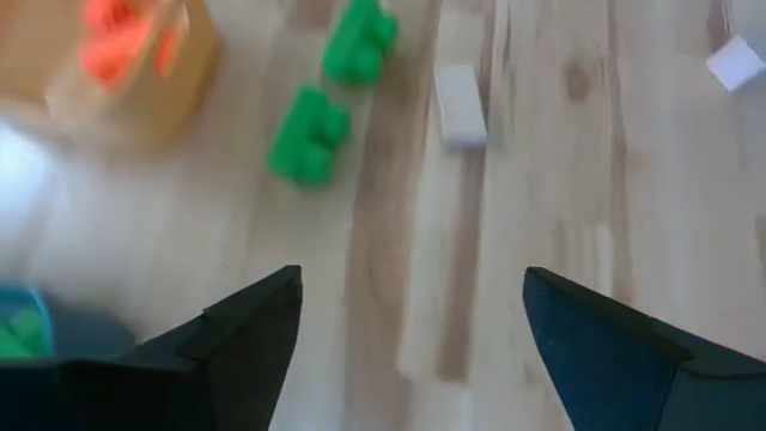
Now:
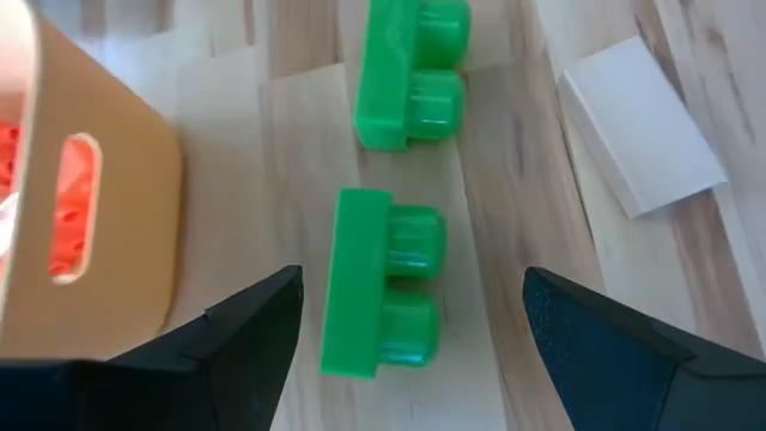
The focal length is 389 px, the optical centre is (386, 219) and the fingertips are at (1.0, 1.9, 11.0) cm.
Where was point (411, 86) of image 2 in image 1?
[355, 47]
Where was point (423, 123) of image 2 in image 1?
[357, 67]
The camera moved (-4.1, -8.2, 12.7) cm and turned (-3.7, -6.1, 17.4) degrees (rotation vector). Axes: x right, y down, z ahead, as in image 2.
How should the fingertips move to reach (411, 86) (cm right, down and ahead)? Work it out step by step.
Match in image 1: (355, 47)
Lens distortion: small
Without the rotation = (355, 47) rotated by (3.7, 6.1, -17.4) degrees = (341, 30)
Parallax in x = 341 - 411 = -70 px
Pixels from centre = 341 - 386 = -45 px
Depth = (focal length × move right - pixels from centre × move ahead) / parallax = (389 × (-4.1) - (-45) × 12.7) / (-70) = (-1594.9 - (-571.5)) / (-70) = -1023.4 / (-70) = 14.6 cm
Right of the camera = (x - centre x) × depth / focal length = (411 - 386) × 14.6 / 389 = 0.9 cm
Down from the camera = (y - centre y) × depth / focal length = (86 - 219) × 14.6 / 389 = -5.0 cm
From the fingertips = (right, down, depth) - fingertips = (0.9, -5.0, 14.6) - (1.0, 1.9, 11.0) = (-0.1, -6.9, 3.6) cm
If I closed now, would that point be between the fingertips? no
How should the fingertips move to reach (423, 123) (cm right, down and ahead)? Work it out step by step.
Match in image 1: (357, 67)
Lens distortion: small
Without the rotation = (357, 67) rotated by (3.7, 6.1, -17.4) degrees = (349, 49)
Parallax in x = 349 - 423 = -74 px
Pixels from centre = 349 - 386 = -37 px
Depth = (focal length × move right - pixels from centre × move ahead) / parallax = (389 × (-4.1) - (-37) × 12.7) / (-74) = (-1594.9 - (-469.9)) / (-74) = -1125 / (-74) = 15.2 cm
Right of the camera = (x - centre x) × depth / focal length = (423 - 386) × 15.2 / 389 = 1.4 cm
Down from the camera = (y - centre y) × depth / focal length = (123 - 219) × 15.2 / 389 = -3.8 cm
From the fingertips = (right, down, depth) - fingertips = (1.4, -3.8, 15.2) - (1.0, 1.9, 11.0) = (0.4, -5.7, 4.2) cm
If I closed now, would that point be between the fingertips? no
